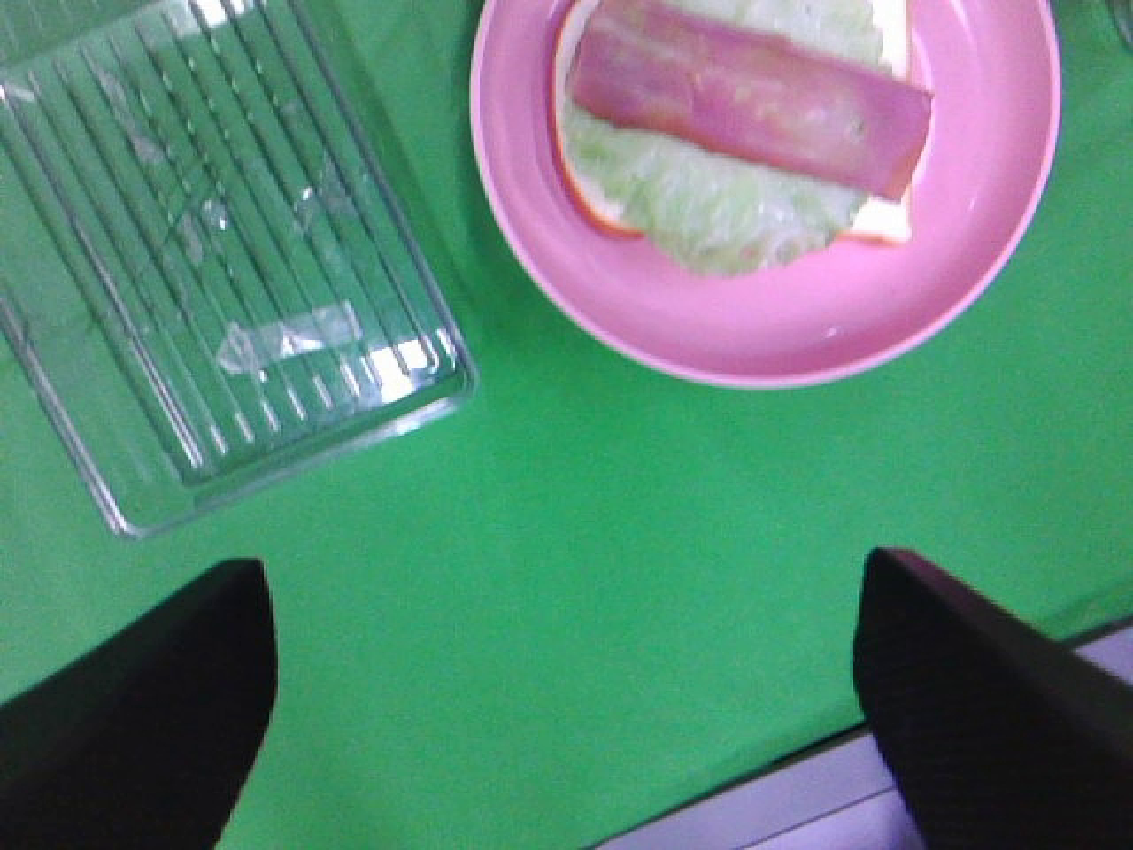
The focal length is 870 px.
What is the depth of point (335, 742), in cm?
36.2
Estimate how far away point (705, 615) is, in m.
0.365
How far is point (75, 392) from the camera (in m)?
0.339
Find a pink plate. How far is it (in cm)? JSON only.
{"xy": [852, 305], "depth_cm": 34.1}
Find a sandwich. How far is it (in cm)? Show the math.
Pixel: (740, 133)
Endpoints: (554, 137), (926, 137)
Size in pixels = 926 - 554 = 372 px
Real size ≈ 13.2 cm
Depth = focal length · real size / size in pixels = 870 · 13.2 / 372 = 30.9 cm
